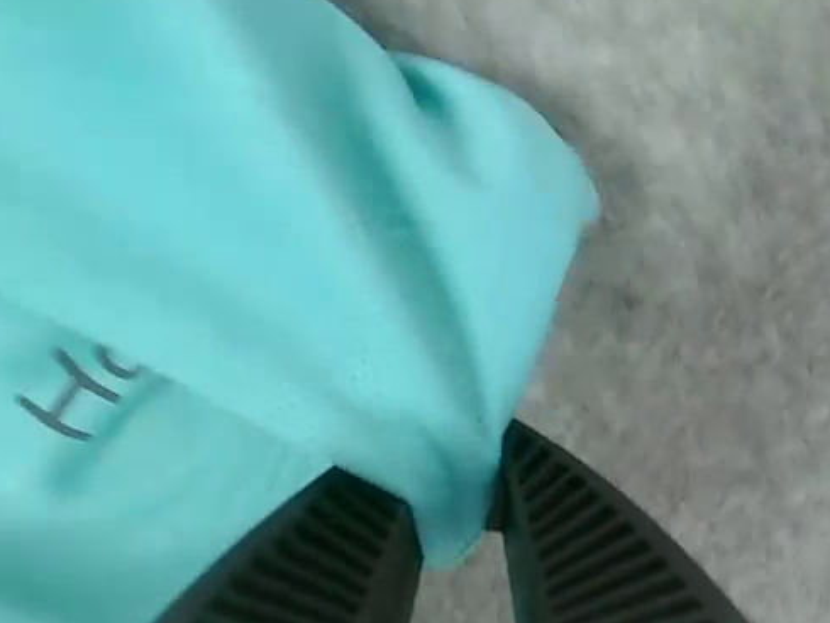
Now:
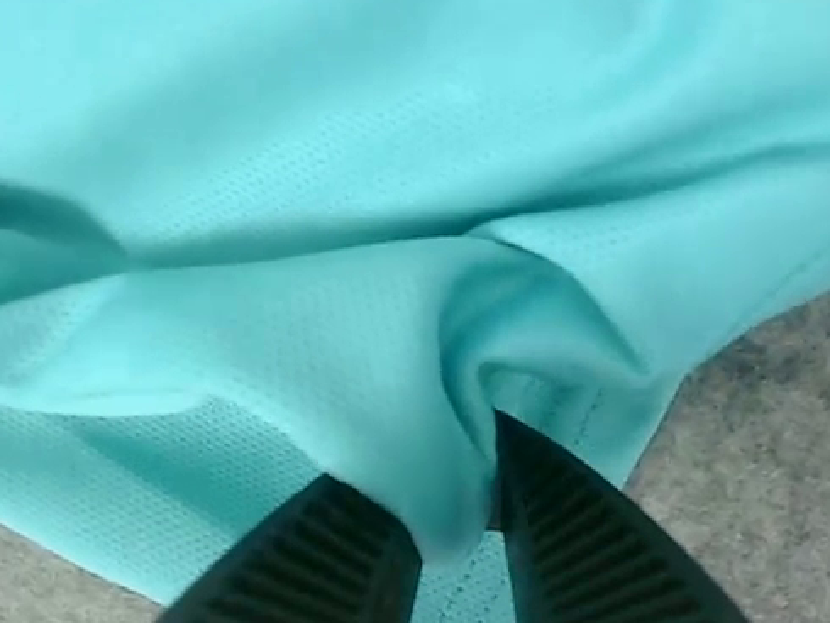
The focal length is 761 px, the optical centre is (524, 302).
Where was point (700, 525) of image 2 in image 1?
hidden
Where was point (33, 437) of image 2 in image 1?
out of view
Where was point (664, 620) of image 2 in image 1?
on the gripper
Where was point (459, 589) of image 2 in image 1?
out of view
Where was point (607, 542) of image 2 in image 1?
on the gripper
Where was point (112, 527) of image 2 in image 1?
out of view
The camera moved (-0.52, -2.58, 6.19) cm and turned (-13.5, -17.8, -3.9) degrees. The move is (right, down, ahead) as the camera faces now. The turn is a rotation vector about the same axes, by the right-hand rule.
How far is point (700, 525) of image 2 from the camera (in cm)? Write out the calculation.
In image 1: hidden, so can't triangulate
Depth ≈ 15.8 cm
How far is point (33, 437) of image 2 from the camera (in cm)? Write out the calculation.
In image 1: out of view, so can't triangulate
Depth ≈ 13.6 cm
